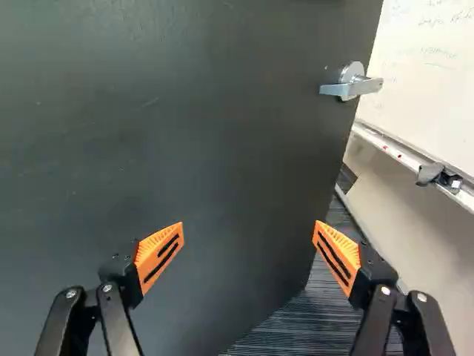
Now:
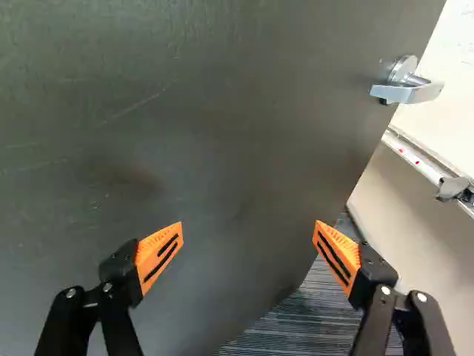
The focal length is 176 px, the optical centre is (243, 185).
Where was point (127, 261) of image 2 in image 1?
on the gripper
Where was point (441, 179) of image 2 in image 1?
[420, 166]
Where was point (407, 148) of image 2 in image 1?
[390, 145]
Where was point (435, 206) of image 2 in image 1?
[422, 195]
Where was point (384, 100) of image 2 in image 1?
[340, 98]
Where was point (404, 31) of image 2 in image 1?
[340, 43]
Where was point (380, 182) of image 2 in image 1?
[375, 182]
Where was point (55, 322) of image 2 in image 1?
on the gripper
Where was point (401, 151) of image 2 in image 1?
[384, 148]
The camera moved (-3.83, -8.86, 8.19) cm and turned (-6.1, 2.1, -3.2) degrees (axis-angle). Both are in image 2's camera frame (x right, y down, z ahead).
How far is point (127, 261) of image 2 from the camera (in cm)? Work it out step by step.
Match in image 1: it moves with the camera, so can't triangulate
Depth ≈ 12.1 cm
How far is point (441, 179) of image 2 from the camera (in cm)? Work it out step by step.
Match in image 1: (420, 166)
Lens distortion: too large to triangulate
Depth ≈ 62.7 cm
